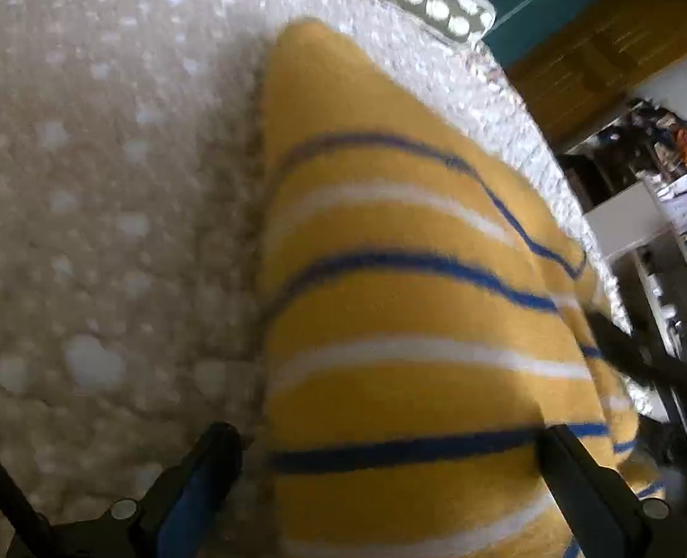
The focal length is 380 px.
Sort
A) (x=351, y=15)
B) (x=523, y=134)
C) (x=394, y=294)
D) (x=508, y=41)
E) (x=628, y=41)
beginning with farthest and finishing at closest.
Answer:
(x=508, y=41), (x=628, y=41), (x=523, y=134), (x=351, y=15), (x=394, y=294)

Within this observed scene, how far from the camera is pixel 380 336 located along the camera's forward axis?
90 millimetres

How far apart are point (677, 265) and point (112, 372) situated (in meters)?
1.972

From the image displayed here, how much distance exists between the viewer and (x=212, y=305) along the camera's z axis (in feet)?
0.417

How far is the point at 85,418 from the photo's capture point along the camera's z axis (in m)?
0.086

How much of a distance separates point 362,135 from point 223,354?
0.083m

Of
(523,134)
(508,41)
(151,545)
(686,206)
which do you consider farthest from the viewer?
(508,41)

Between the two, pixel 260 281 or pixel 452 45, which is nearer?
pixel 260 281

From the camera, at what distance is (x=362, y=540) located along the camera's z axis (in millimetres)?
73

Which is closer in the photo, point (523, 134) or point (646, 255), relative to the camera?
point (523, 134)

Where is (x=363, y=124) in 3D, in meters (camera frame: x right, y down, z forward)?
(0.006, -0.052, 0.121)

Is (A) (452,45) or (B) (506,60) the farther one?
(B) (506,60)

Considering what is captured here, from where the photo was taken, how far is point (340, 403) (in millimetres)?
85

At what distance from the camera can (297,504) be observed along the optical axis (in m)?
0.084

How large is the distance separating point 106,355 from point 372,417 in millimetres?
81

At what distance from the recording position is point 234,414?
0.372 feet

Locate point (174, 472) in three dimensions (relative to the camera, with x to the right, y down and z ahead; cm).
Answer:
(-4.2, 4.4, 7.7)

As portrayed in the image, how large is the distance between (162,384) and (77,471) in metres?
0.039

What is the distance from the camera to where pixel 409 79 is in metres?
0.345

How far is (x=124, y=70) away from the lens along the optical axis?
15.0 cm

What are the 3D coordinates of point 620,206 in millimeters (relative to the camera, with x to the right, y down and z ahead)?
(1263, -379, 1420)

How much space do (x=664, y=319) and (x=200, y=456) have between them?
5.897 feet

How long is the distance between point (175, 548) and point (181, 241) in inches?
3.97
